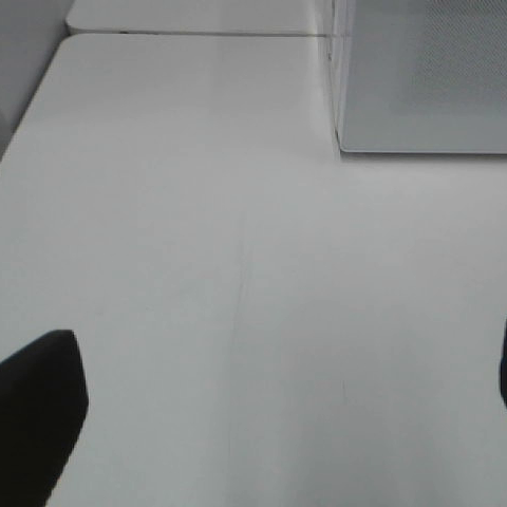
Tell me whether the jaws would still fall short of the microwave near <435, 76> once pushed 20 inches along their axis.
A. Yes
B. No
B. No
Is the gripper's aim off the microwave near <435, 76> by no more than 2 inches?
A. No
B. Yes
A. No
